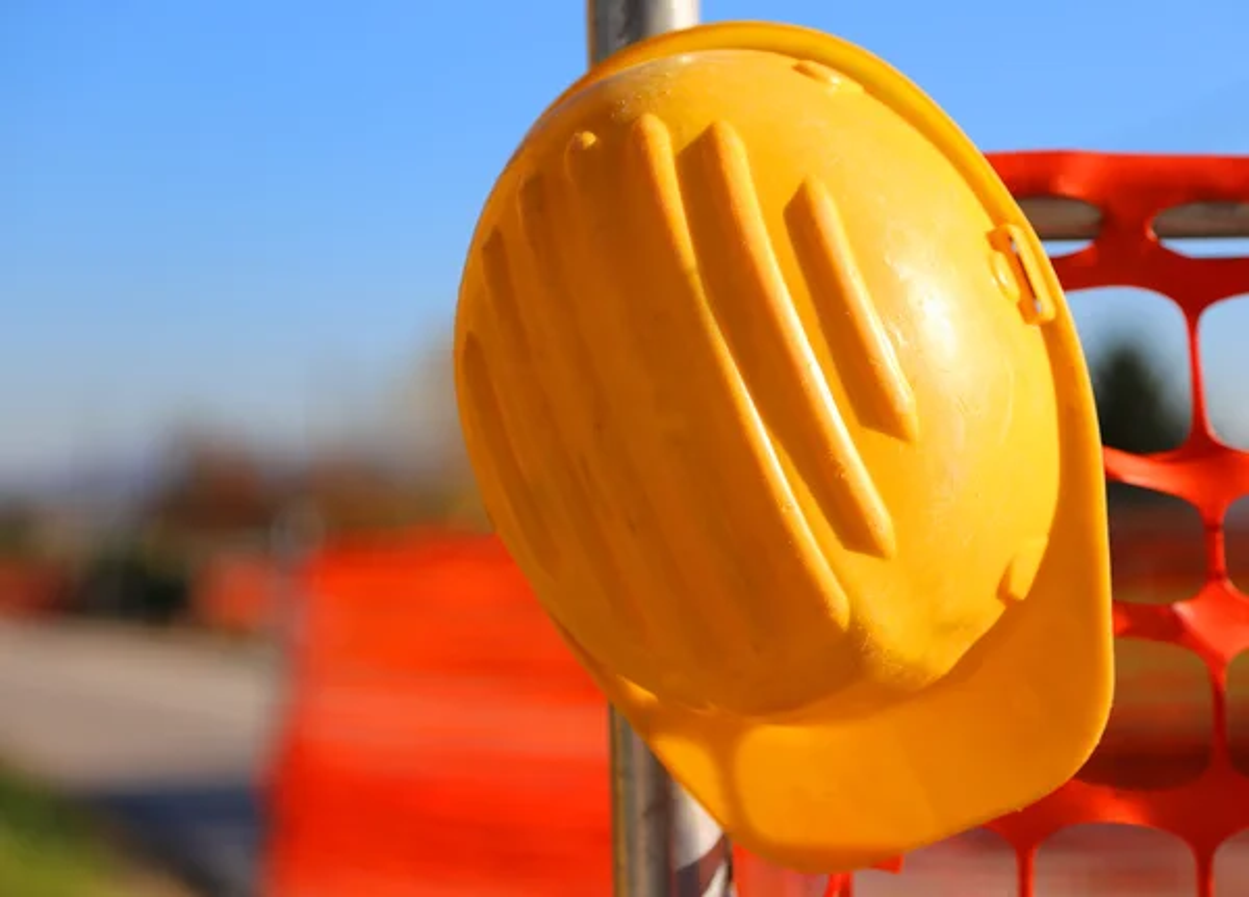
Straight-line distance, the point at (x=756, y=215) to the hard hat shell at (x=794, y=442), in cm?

7 centimeters

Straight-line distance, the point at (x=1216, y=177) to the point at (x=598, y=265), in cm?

35 centimeters

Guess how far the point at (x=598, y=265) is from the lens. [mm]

674 millimeters

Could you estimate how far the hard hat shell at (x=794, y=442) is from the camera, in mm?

660 millimeters

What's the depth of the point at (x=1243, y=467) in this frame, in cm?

92 centimeters

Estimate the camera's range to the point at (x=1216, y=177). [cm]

91 centimeters

